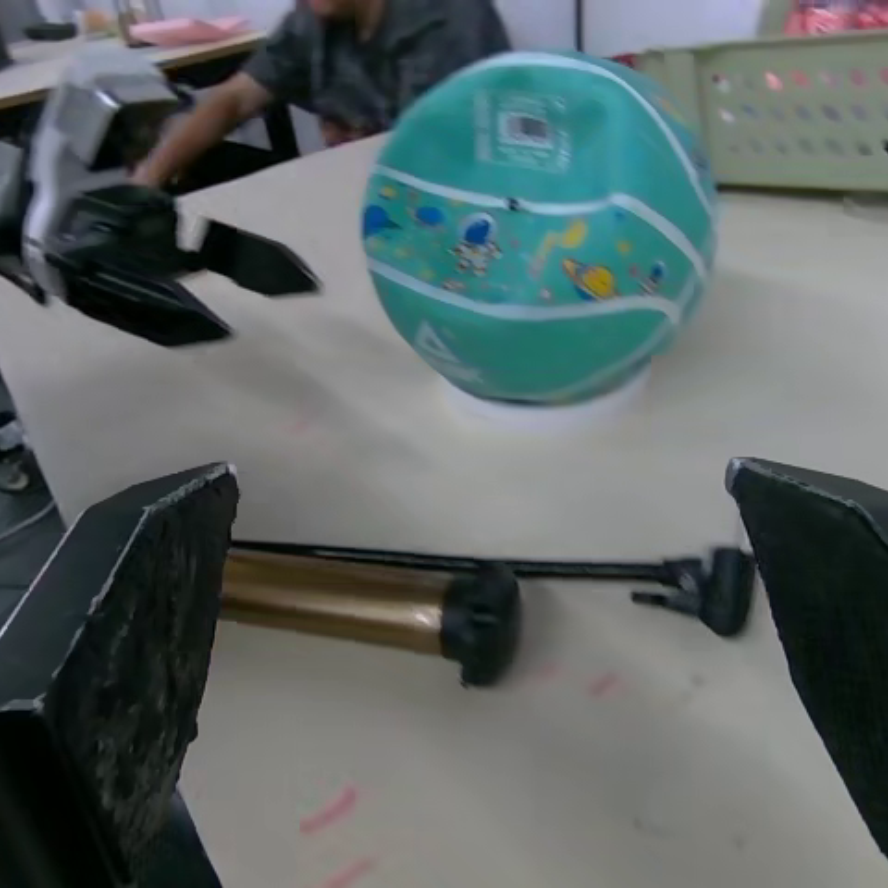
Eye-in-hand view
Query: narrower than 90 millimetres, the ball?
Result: no
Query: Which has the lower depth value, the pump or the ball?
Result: pump
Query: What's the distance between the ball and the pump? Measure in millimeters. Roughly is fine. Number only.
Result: 174
